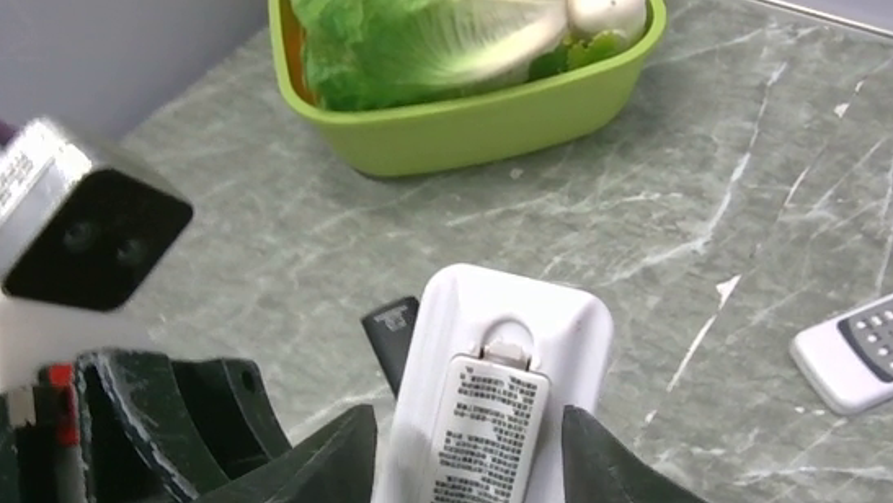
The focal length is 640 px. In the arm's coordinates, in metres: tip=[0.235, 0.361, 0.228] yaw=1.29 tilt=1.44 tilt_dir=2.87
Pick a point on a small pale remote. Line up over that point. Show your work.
Small pale remote: pixel (880, 350)
Where the gripper would land: (465, 422)
Offset right in the image ≈ 0.201 m
Offset up in the image ≈ 0.127 m
Image right, in the arm's axes = (cos(yaw), sin(yaw)) = (cos(1.29), sin(1.29)) = (0.277, 0.961)
Image up, in the arm's axes = (-sin(yaw), cos(yaw)) = (-0.961, 0.277)
Move = offset right × image right + offset up × image up = 0.201 × (0.277, 0.961) + 0.127 × (-0.961, 0.277) = (-0.066, 0.228) m
New position = tip + move = (0.235, 0.361) + (-0.066, 0.228) = (0.169, 0.589) m
Distance to move = √((-0.066)² + 0.228²) = 0.237 m
Lined up to begin with (within 0.02 m)? 0.237 ≥ 0.02, so no
